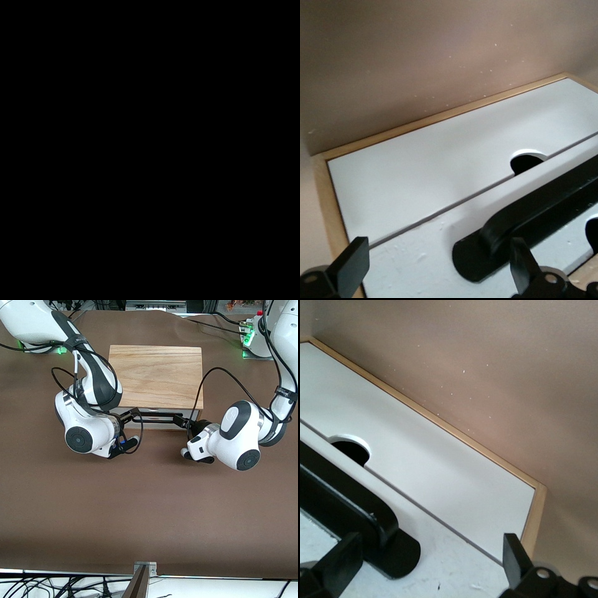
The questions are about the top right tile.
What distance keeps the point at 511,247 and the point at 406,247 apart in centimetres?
7.7

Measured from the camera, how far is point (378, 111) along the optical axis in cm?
23.4

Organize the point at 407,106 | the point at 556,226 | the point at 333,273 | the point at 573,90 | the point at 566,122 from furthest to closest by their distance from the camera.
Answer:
the point at 573,90, the point at 566,122, the point at 407,106, the point at 556,226, the point at 333,273

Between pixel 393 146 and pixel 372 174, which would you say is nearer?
pixel 372 174

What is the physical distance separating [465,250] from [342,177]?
130mm

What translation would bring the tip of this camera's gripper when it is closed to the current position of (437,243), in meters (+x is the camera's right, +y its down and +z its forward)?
(-0.003, 0.006, 0.014)

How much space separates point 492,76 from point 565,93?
0.11 m

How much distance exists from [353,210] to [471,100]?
17.6cm

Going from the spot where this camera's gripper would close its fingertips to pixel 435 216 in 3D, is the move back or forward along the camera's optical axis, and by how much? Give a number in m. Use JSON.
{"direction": "forward", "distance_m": 0.029}

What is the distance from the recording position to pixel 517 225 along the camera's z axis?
16.8 cm

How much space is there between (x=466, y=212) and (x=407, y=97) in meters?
0.13

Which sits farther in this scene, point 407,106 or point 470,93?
point 470,93

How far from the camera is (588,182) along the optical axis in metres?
0.19

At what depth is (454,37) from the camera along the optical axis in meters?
0.23

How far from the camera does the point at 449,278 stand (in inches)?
6.31

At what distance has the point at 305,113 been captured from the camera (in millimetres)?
201

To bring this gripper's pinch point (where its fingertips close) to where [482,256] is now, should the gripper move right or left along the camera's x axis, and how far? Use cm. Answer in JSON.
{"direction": "right", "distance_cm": 2.9}

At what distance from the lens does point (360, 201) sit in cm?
20.4

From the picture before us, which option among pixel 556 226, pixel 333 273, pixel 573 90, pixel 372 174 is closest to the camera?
pixel 333 273

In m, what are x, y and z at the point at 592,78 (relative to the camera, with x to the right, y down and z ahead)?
(0.244, -0.120, 0.399)

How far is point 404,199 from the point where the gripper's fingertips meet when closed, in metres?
0.06

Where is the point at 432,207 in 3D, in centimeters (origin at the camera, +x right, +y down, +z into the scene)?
(-1.3, 4.8, 19.9)

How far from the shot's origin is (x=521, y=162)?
23.4 cm

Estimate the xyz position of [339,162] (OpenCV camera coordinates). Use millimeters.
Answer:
(-107, 13, 237)

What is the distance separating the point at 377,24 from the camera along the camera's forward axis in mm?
186

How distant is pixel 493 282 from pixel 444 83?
0.613 feet

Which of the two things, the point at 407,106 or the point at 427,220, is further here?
the point at 407,106
